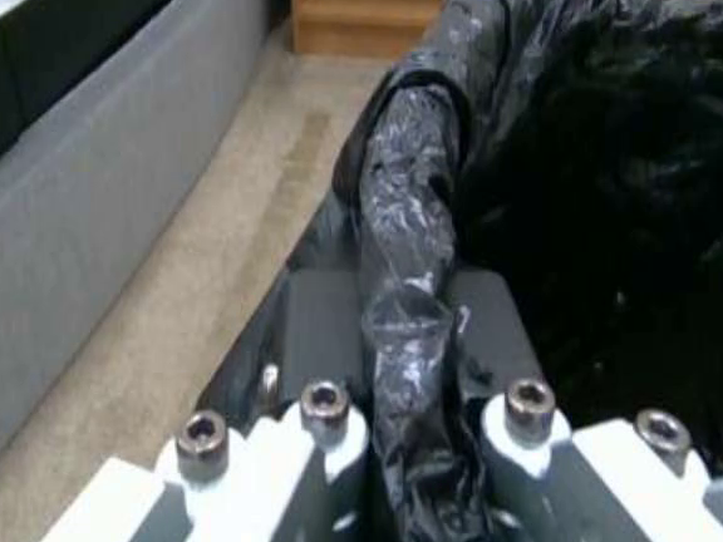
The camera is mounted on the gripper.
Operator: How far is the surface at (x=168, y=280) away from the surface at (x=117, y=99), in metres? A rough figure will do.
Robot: 0.18
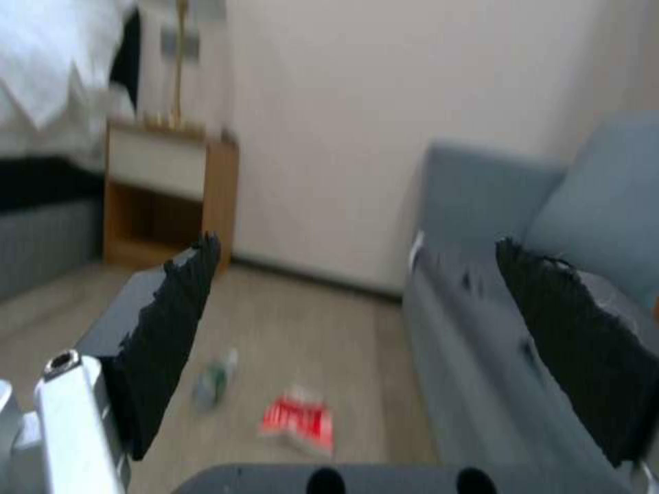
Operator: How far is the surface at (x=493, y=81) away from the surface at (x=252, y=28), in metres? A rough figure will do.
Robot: 1.06
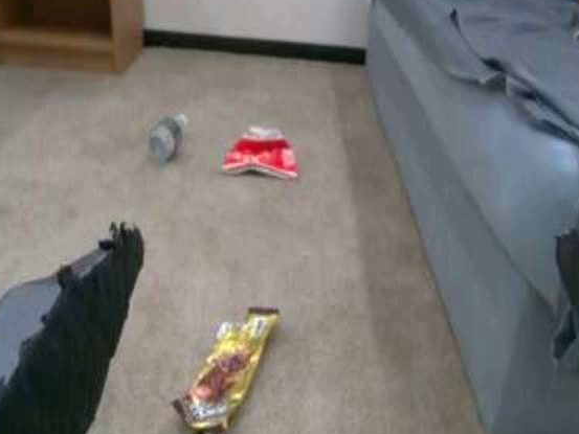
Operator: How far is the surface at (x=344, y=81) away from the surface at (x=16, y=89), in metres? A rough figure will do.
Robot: 1.02
